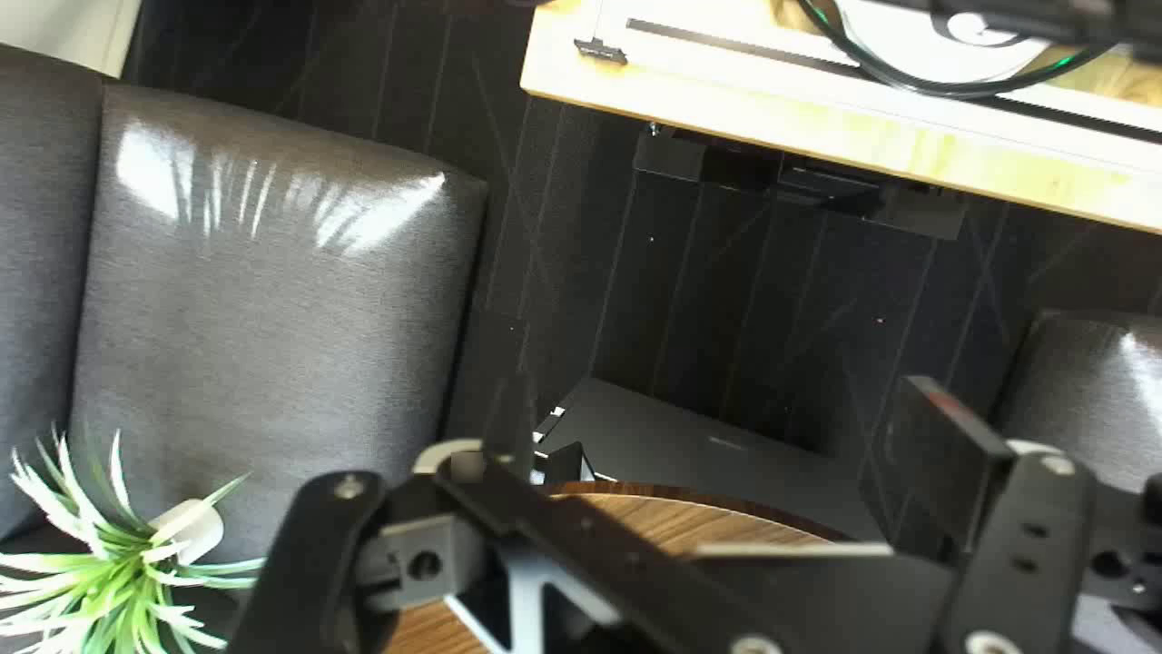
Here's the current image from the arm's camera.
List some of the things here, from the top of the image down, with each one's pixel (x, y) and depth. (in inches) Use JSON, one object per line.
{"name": "light wooden desk", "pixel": [732, 95], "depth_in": 22.7}
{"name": "gray upholstered chair", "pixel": [231, 292], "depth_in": 46.0}
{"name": "light wooden desk", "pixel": [676, 526], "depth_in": 16.8}
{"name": "green potted plant", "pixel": [116, 597], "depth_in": 41.0}

